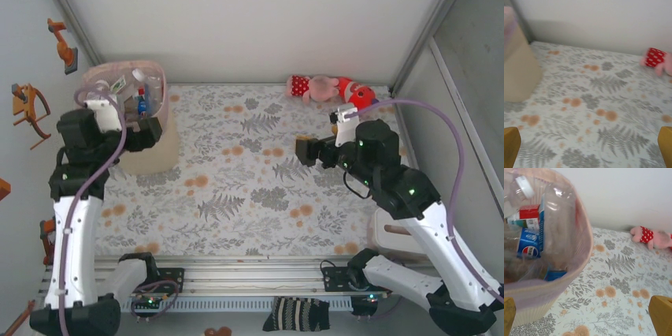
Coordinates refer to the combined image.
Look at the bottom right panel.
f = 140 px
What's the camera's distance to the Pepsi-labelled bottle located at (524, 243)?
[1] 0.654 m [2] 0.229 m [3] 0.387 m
2

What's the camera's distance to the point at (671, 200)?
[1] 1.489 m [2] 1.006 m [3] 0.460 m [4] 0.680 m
4

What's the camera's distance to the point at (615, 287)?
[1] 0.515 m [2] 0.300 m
1

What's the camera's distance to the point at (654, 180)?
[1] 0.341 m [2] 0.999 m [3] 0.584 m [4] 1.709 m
3

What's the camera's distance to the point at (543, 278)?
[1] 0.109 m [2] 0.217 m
2

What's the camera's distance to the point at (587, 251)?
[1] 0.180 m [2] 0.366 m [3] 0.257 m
1

